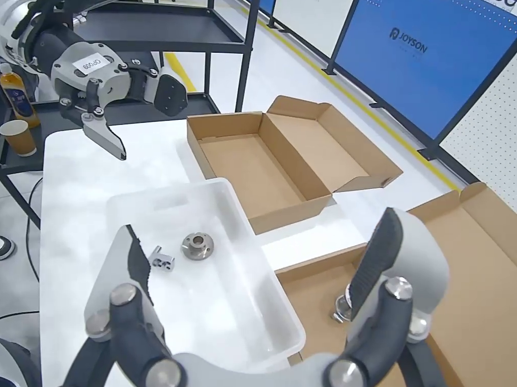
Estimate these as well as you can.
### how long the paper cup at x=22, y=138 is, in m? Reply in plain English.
The real-world length of the paper cup at x=22, y=138 comes to approximately 0.114 m.

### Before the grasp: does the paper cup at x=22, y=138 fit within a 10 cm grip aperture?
yes

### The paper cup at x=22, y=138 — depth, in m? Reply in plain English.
The paper cup at x=22, y=138 sits 0.695 m from the camera.

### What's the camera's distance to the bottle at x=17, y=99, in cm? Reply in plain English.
The range from the camera to the bottle at x=17, y=99 is 74.0 cm.

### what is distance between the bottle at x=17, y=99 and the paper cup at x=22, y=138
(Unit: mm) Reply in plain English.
The bottle at x=17, y=99 and the paper cup at x=22, y=138 are 167 mm apart.

